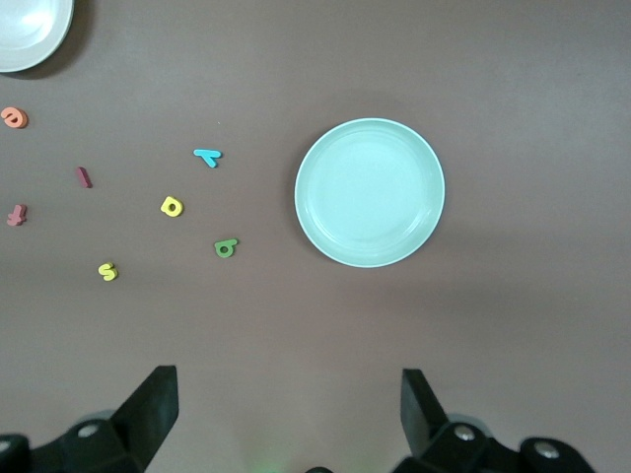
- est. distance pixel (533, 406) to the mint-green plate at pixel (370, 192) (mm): 450
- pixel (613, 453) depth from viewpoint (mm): 642
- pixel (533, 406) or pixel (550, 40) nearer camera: pixel (550, 40)
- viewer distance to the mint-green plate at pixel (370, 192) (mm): 525
